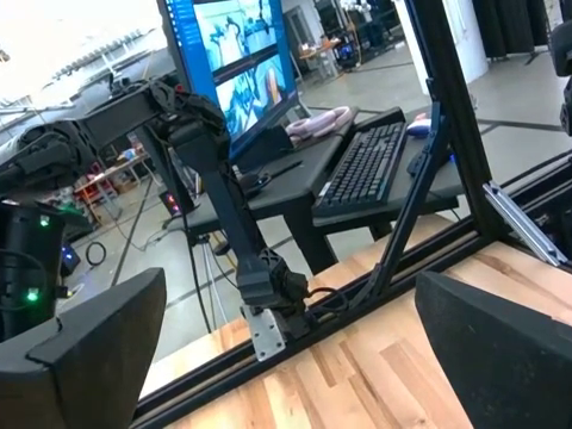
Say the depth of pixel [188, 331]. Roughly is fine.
95 inches

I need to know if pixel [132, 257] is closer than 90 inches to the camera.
no

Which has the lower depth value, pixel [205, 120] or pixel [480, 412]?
pixel [480, 412]

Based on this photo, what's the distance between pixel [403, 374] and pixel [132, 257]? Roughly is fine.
159 inches

